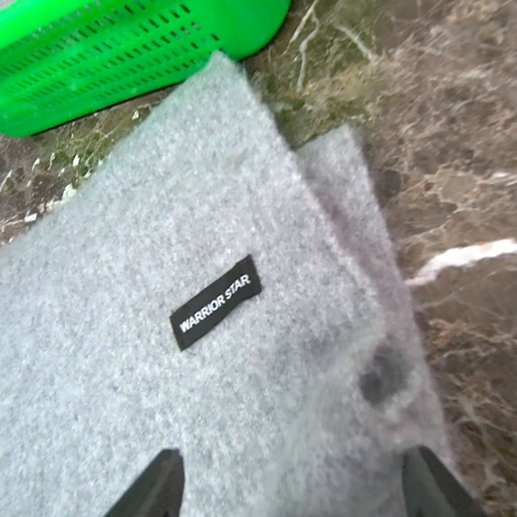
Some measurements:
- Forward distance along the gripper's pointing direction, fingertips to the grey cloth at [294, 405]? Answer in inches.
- 1.3 in
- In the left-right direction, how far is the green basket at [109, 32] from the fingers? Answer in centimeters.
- 10.1 cm to the left
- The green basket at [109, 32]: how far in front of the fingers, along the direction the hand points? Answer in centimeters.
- 16.2 cm
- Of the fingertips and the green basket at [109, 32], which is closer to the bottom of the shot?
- the fingertips
